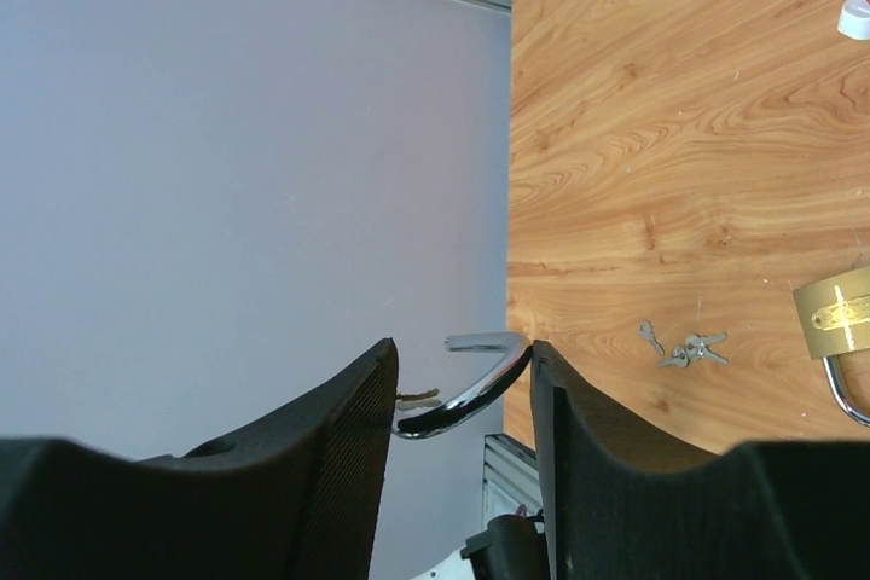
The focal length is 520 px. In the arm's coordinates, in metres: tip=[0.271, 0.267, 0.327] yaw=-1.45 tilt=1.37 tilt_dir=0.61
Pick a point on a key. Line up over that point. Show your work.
Key: pixel (649, 337)
Going straight down, the gripper lands: right of the picture
Error right in the picture ≈ -0.272 m
Error up in the picture ≈ 0.036 m
Picture right, in the arm's axes = (cos(yaw), sin(yaw)) = (cos(-1.45), sin(-1.45)) = (0.121, -0.993)
Picture up, in the arm's axes = (-sin(yaw), cos(yaw)) = (0.993, 0.121)
Move = error right × picture right + error up × picture up = -0.272 × (0.121, -0.993) + 0.036 × (0.993, 0.121) = (0.003, 0.274) m
Target = tip + move = (0.271, 0.267) + (0.003, 0.274) = (0.274, 0.541) m
Length of the move = √(0.003² + 0.274²) = 0.274 m
Lined up already (within 0.02 m)? 0.274 ≥ 0.02, so no
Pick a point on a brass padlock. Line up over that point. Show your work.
Brass padlock: pixel (854, 307)
Going straight down, the gripper lands: right of the picture
Error right in the picture ≈ -0.064 m
Error up in the picture ≈ 0.039 m
Picture right, in the arm's axes = (cos(yaw), sin(yaw)) = (cos(-1.45), sin(-1.45)) = (0.121, -0.993)
Picture up, in the arm's axes = (-sin(yaw), cos(yaw)) = (0.993, 0.121)
Move = error right × picture right + error up × picture up = -0.064 × (0.121, -0.993) + 0.039 × (0.993, 0.121) = (0.031, 0.068) m
Target = tip + move = (0.271, 0.267) + (0.031, 0.068) = (0.302, 0.335) m
Length of the move = √(0.031² + 0.068²) = 0.075 m
Lined up already (within 0.02 m)? 0.075 ≥ 0.02, so no
